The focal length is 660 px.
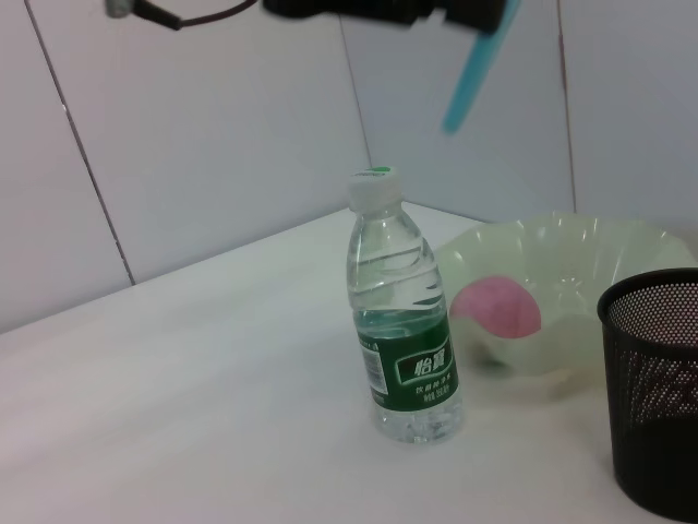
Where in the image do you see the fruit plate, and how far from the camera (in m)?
(567,246), 0.579 m

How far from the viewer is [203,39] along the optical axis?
82.5 cm

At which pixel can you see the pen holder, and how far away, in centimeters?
(654,393), 31.0 centimeters

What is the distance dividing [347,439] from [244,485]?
73 mm

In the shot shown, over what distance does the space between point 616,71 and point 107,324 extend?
57.1 centimetres

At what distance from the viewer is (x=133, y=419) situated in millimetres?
533

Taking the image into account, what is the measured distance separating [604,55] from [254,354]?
394 millimetres

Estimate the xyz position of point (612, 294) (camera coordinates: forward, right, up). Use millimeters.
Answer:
(349, 134, -16)

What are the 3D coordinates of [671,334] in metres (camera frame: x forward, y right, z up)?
(0.365, 0.172, -0.039)

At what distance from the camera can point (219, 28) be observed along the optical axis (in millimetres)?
832

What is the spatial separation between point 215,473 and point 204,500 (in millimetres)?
26

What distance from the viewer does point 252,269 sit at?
2.660 ft

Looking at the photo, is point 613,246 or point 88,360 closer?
point 613,246

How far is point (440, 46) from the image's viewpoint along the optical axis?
29.06 inches

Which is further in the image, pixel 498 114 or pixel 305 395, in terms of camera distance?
pixel 498 114

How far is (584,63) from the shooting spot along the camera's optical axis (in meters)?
0.574

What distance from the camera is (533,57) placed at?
0.623 metres

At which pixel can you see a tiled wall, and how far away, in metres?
[218, 142], 0.866 metres

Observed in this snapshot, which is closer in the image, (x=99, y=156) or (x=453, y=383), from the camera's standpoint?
(x=453, y=383)

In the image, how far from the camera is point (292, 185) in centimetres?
93.3
